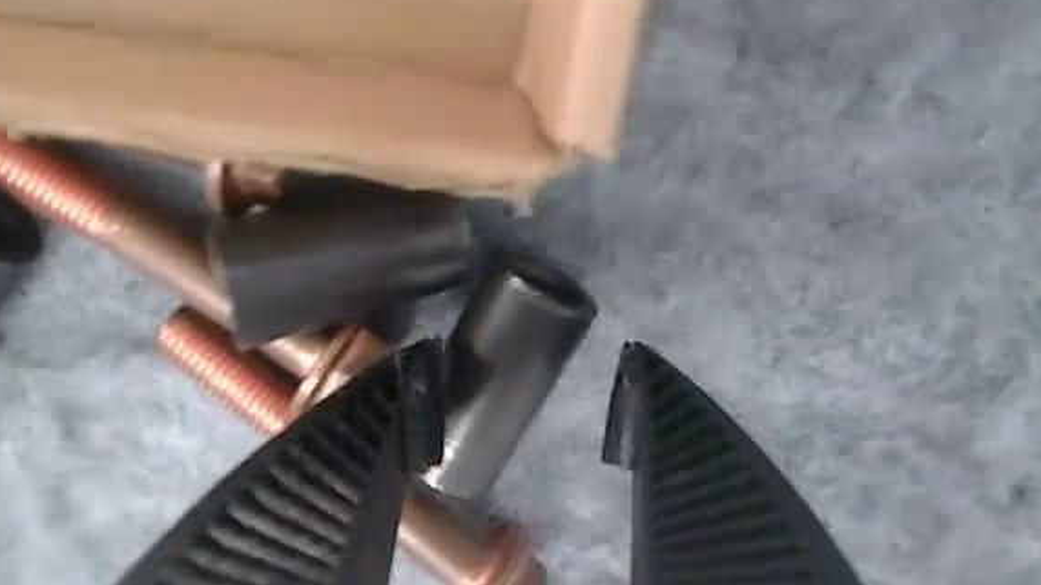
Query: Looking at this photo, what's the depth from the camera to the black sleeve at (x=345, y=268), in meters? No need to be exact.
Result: 0.11 meters
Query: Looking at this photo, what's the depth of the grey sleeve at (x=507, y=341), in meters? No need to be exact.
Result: 0.12 meters
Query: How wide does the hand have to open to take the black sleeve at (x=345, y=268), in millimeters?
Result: 17 millimeters
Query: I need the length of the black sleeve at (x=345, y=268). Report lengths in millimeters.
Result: 34 millimeters
